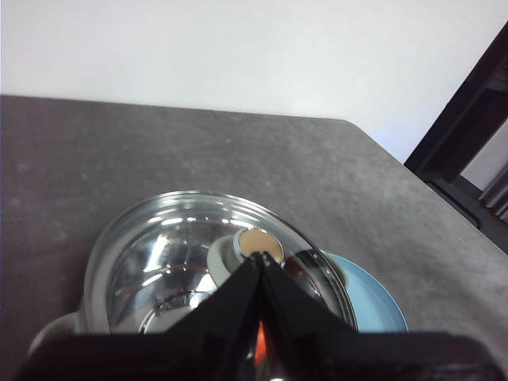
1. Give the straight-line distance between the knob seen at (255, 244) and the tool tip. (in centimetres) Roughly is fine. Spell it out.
sixteen centimetres
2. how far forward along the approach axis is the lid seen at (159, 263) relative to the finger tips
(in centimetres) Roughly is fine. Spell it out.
twenty centimetres
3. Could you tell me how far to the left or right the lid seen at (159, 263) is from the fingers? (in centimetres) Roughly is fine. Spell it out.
left: ten centimetres
